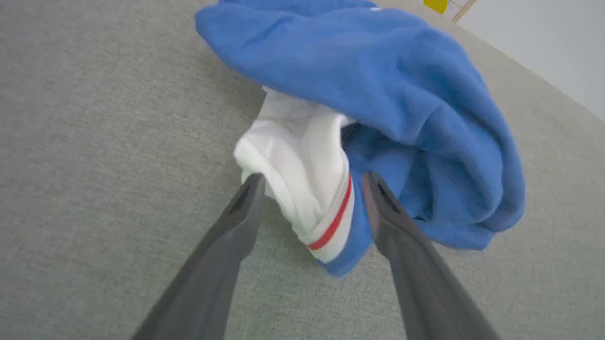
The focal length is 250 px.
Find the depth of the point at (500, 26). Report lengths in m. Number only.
0.89
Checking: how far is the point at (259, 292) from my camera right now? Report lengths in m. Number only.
0.14
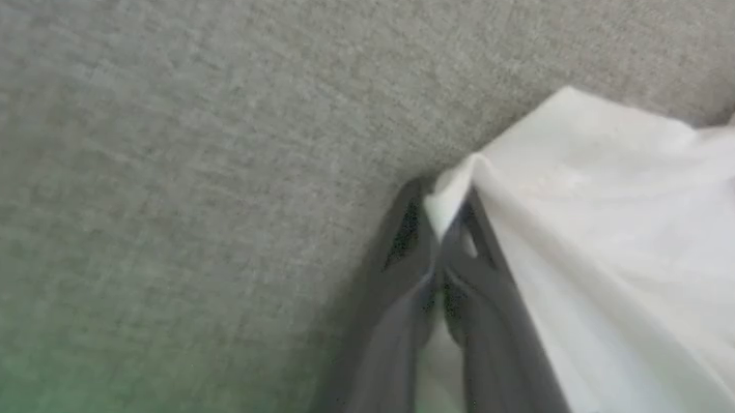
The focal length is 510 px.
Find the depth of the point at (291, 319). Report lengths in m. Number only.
0.08
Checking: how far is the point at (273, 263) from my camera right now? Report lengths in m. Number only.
0.08
